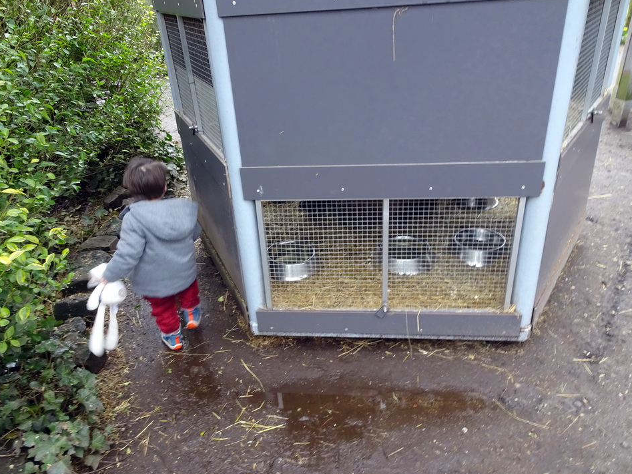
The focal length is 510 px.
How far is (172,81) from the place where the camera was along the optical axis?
13.8 feet

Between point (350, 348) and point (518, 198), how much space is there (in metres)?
1.41

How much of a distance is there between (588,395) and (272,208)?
2164 millimetres

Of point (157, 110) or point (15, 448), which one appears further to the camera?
point (157, 110)

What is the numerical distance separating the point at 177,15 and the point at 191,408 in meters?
2.45

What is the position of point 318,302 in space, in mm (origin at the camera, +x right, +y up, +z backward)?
(17, -430, -3363)

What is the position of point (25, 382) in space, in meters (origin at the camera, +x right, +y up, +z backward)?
(-1.60, -0.80, -2.78)

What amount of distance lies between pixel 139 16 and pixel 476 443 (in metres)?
5.95

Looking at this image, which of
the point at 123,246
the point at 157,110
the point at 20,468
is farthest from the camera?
the point at 157,110

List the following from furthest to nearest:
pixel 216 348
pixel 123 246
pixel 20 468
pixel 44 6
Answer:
1. pixel 44 6
2. pixel 216 348
3. pixel 123 246
4. pixel 20 468

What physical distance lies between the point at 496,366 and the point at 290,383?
4.17 feet

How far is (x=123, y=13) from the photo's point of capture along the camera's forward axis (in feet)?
19.6

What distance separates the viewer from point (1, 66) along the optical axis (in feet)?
9.95

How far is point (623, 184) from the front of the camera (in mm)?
5687

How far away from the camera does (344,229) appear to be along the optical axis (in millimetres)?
3623

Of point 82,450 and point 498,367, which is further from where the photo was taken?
point 498,367

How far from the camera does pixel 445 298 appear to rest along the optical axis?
129 inches

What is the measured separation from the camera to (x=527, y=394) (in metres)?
2.94

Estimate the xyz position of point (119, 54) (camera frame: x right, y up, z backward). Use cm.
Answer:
(-209, 194, -540)

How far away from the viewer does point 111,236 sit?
4580mm

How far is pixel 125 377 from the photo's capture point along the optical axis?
10.6ft

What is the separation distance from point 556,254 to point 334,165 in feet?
6.23

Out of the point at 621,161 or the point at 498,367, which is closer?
the point at 498,367
